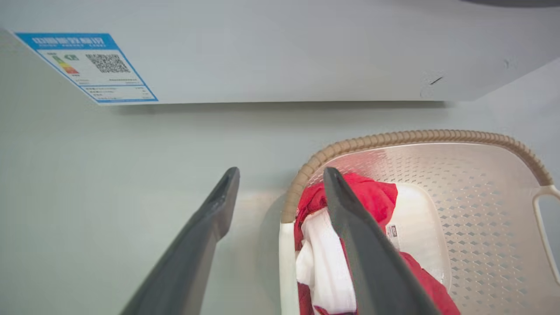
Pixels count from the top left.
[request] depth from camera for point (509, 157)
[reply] I'd say 20.4 centimetres.
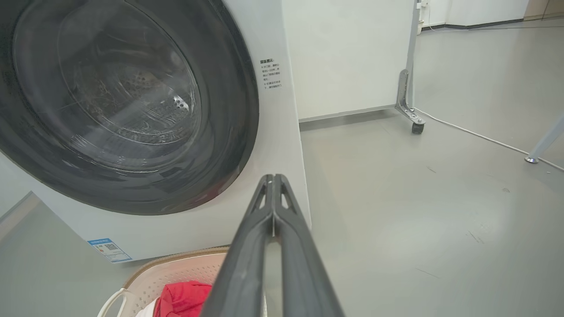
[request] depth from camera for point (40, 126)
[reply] I'd say 37.4 centimetres.
